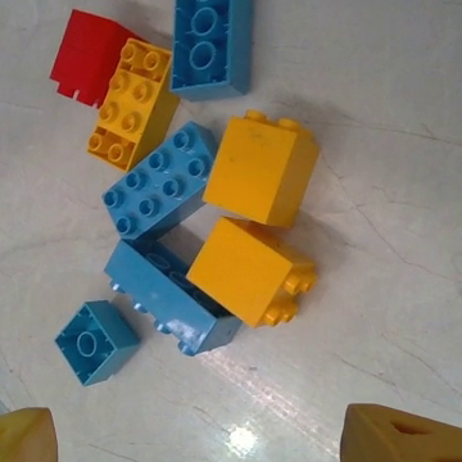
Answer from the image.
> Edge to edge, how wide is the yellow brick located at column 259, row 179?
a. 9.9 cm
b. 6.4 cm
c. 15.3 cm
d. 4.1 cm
d.
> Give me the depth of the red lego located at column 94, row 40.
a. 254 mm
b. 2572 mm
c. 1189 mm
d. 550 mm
a.
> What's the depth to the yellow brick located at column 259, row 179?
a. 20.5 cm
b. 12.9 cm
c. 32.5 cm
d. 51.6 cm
a.
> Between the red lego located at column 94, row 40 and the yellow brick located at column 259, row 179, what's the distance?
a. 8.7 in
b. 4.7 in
b.
